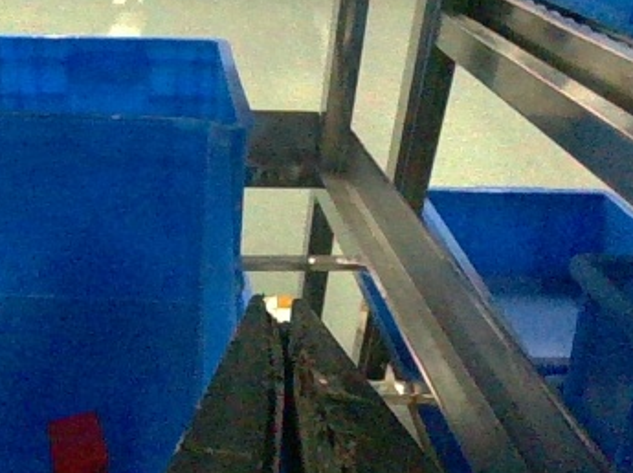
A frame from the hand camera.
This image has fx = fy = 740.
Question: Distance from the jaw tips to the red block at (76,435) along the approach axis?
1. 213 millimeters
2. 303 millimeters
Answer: 1. 213 millimeters

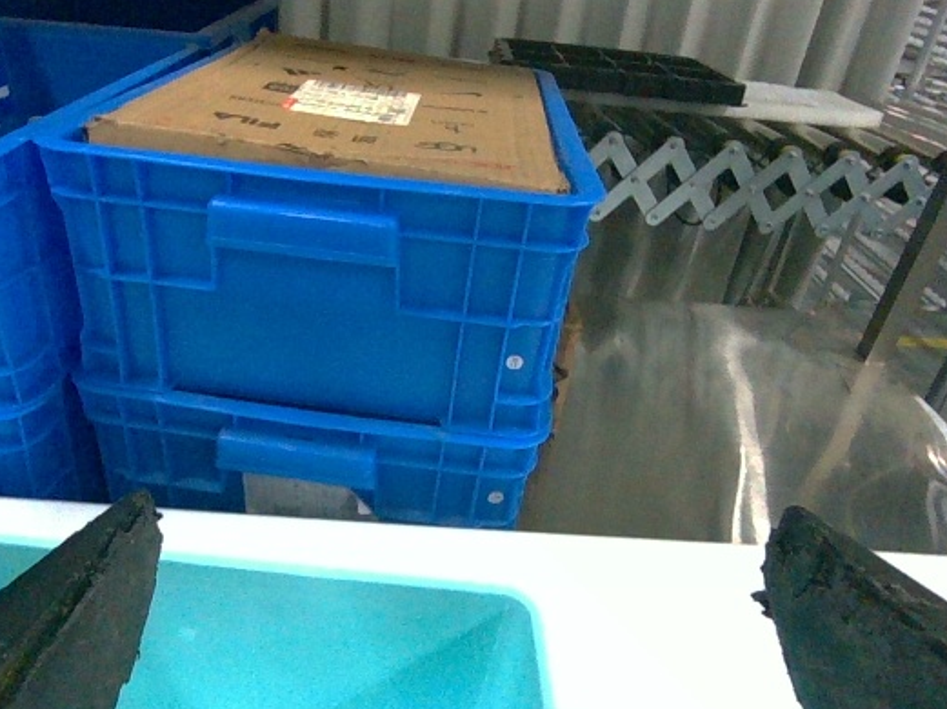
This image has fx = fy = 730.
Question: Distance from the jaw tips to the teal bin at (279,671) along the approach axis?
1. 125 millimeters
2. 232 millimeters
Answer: 1. 125 millimeters

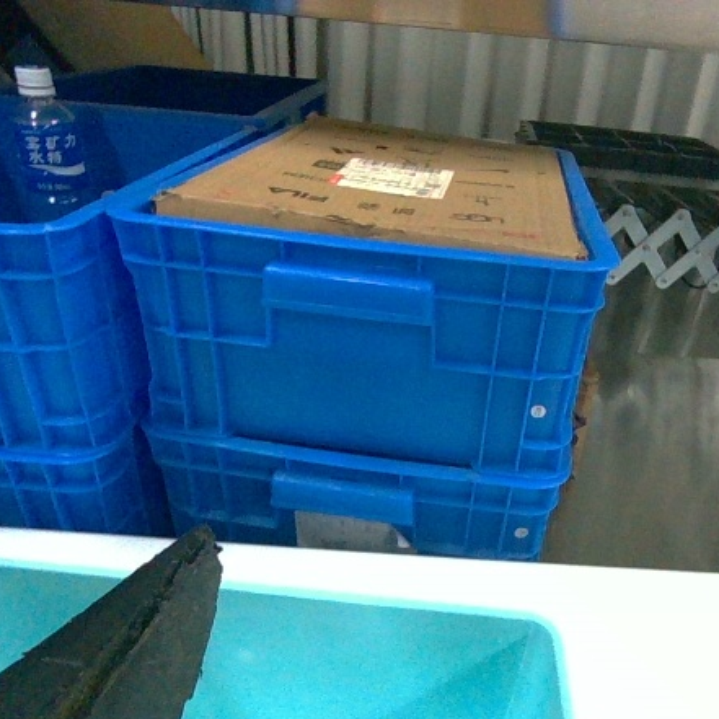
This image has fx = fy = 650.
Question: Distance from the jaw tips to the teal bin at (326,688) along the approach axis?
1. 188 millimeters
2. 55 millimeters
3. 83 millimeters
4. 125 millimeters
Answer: 4. 125 millimeters

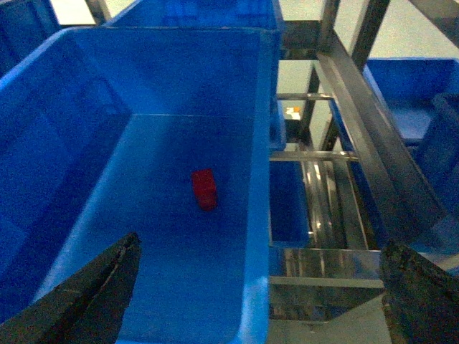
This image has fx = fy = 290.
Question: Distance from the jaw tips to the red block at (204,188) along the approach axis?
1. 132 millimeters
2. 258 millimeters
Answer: 2. 258 millimeters

